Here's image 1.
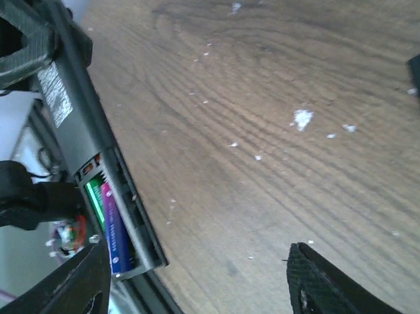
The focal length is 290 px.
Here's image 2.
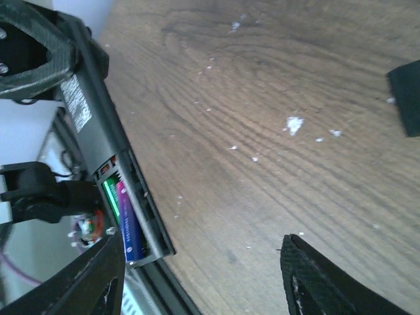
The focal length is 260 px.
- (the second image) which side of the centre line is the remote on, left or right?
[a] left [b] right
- [a] left
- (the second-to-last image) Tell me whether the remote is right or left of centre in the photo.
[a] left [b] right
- [a] left
